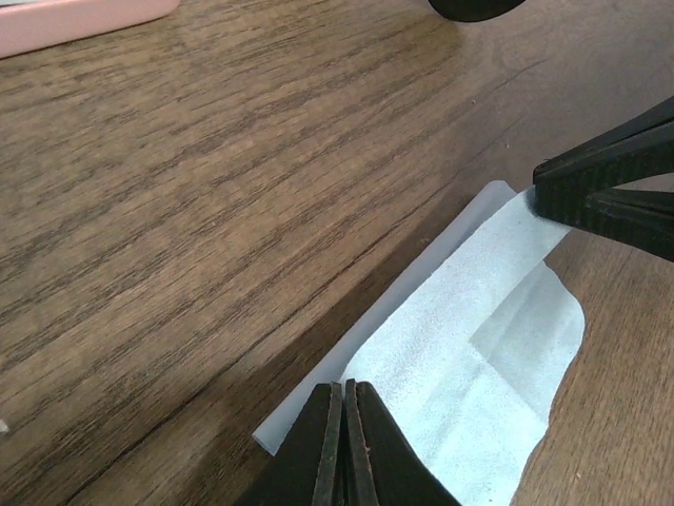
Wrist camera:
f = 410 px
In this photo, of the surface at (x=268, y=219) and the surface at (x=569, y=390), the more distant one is the surface at (x=569, y=390).
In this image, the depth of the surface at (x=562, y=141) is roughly 227 mm.
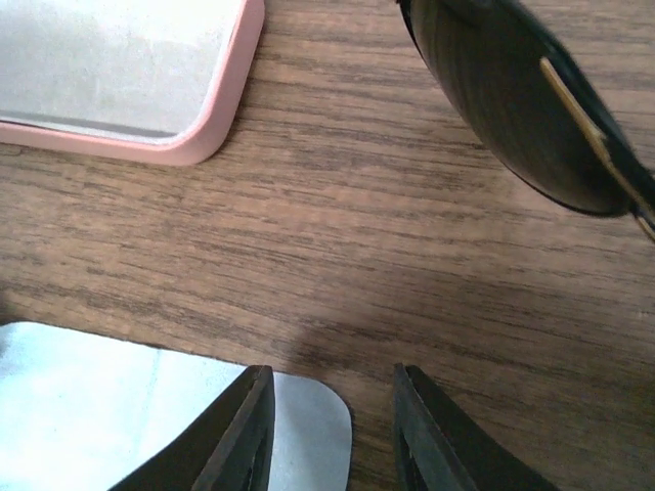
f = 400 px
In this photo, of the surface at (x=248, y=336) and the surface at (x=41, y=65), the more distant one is the surface at (x=41, y=65).
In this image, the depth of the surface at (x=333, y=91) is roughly 122 mm.
